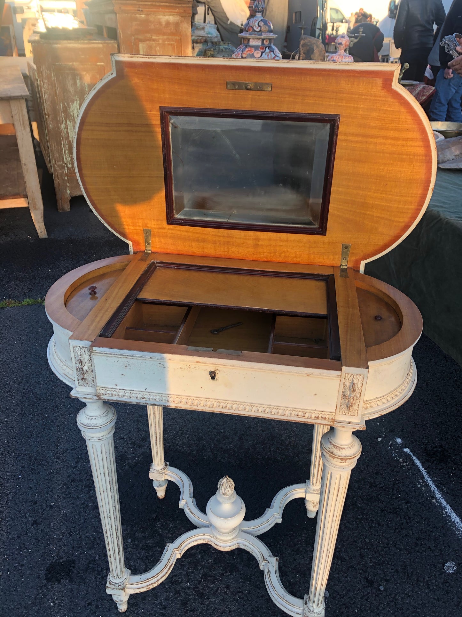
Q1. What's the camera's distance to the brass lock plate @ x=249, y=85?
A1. It's roughly 104.6 cm from the lens.

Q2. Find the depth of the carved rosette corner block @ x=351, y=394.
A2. I'd say 92.5 cm.

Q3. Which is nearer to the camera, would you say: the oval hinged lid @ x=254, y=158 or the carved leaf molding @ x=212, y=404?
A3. The carved leaf molding, by the look of it.

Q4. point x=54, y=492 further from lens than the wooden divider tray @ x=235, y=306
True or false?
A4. true

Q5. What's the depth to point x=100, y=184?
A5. 115.6 cm from the camera.

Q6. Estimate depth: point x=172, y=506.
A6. Estimated at 149.0 cm.

